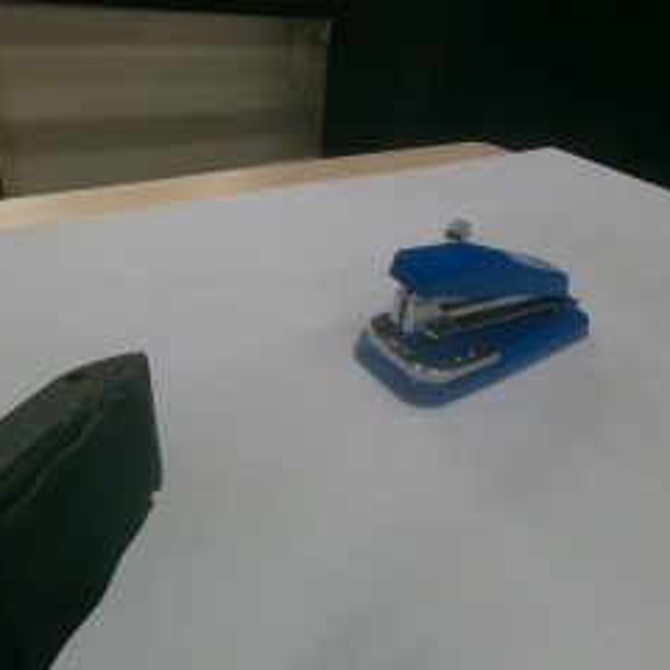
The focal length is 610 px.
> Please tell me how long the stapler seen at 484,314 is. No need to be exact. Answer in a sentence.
The longest measurement of the stapler seen at 484,314 is around 11cm.
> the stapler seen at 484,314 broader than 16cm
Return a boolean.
False
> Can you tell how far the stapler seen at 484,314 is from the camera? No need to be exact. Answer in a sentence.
The camera sees the stapler seen at 484,314 at a depth of 30cm.
